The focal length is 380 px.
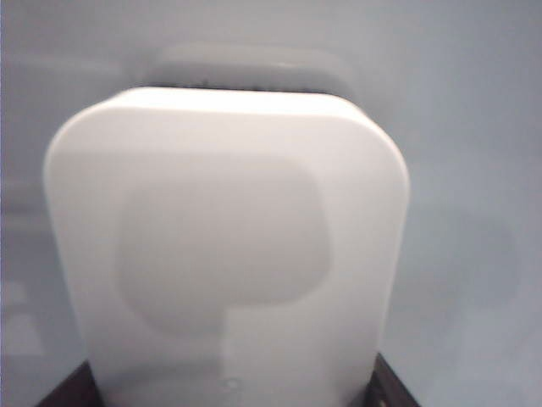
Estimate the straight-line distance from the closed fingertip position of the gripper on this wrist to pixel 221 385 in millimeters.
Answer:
10

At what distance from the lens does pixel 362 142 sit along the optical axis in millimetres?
68

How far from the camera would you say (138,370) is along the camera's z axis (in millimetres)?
85

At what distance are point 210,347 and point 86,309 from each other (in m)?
0.026

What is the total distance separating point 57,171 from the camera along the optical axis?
0.217 feet

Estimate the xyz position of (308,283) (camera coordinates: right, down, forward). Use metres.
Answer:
(0.007, 0.017, 0.078)

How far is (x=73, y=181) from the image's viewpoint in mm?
67

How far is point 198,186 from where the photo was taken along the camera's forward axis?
0.229ft

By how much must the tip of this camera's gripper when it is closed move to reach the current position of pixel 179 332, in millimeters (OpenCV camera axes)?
(-11, -10, -14)

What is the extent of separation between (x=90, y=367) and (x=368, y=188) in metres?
0.073

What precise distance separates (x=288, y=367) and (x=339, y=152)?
1.97 inches

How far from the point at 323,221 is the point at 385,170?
15mm

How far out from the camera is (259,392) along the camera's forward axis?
8.9 cm

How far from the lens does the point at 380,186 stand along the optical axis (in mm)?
71

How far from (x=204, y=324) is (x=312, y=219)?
0.032 meters

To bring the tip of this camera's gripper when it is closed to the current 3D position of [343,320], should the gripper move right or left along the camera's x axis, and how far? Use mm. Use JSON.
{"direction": "right", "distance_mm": 23}

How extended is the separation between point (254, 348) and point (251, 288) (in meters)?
0.015

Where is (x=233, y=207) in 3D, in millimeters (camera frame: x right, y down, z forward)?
(-8, 1, 72)

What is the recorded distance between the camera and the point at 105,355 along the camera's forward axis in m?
0.083

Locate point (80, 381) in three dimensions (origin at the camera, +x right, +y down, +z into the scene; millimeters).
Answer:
(-43, 39, 85)

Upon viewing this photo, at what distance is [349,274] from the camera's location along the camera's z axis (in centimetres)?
7.8
